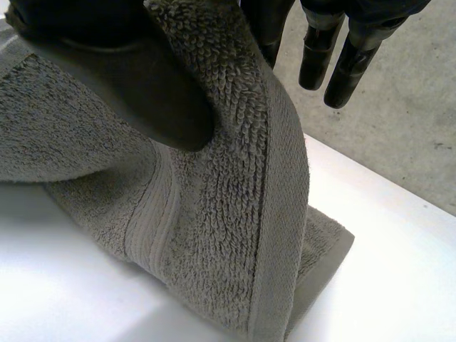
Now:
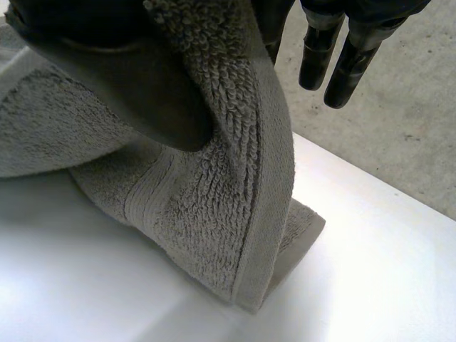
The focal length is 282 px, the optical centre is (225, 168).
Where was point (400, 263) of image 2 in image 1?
[438, 284]
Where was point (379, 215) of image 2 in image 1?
[409, 229]
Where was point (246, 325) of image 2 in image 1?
out of view
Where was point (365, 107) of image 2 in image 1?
[391, 113]
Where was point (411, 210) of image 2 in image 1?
[443, 224]
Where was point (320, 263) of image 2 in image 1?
[352, 283]
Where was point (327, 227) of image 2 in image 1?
[356, 243]
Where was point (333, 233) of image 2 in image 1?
[363, 249]
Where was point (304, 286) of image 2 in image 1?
[337, 309]
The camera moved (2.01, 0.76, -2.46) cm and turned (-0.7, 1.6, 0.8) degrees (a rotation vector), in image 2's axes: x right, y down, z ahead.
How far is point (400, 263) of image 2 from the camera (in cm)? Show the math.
In image 1: (438, 284)
Lens distortion: small
With the camera's turn undone = (438, 284) rotated by (0.7, -1.6, -0.8) degrees = (426, 275)
Disparity in x = 426 - 400 = 26 px
Pixels from centre = 426 - 225 = 201 px
Depth = (focal length · move right - pixels from centre · move ahead) / disparity = (282 · 2.01 - 201 · (-2.46)) / 26 = (566.82 - (-494.46)) / 26 = 1061.28 / 26 = 40.8 cm
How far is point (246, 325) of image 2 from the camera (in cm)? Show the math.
In image 1: out of view, so can't triangulate
Depth ≈ 26.8 cm
